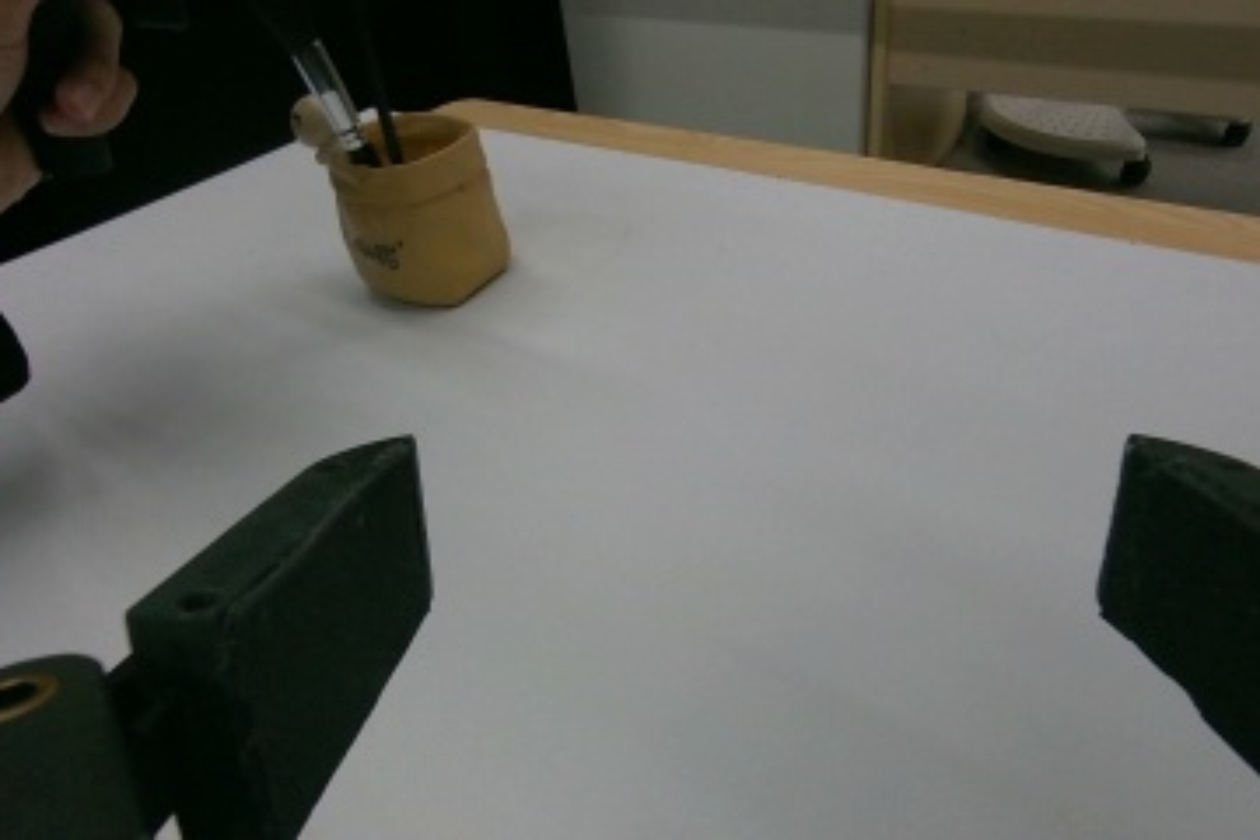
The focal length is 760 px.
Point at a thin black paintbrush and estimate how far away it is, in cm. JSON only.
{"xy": [327, 85], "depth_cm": 33.3}
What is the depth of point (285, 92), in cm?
116.3
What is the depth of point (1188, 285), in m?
0.346
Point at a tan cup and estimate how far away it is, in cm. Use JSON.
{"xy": [425, 236], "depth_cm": 36.6}
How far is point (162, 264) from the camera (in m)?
0.466
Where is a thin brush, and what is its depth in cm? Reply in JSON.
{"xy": [393, 148], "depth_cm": 38.2}
